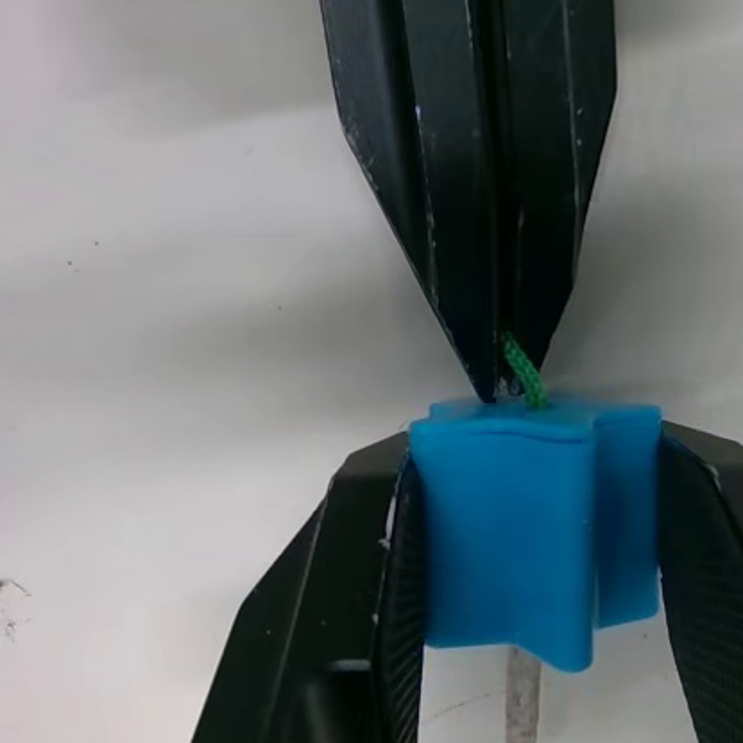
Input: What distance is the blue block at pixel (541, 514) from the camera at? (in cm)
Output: About 7.9 centimetres.
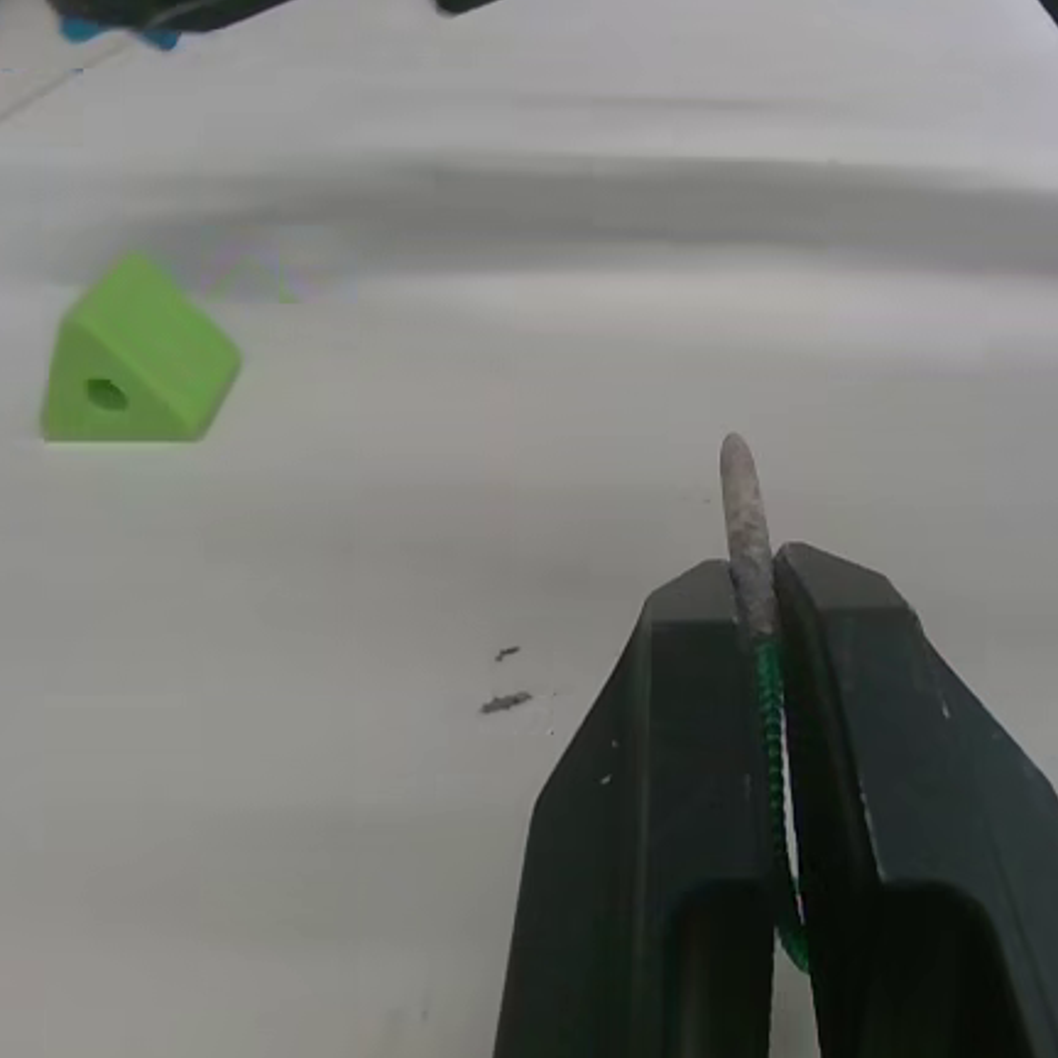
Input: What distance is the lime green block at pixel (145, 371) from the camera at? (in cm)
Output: About 18.5 centimetres.
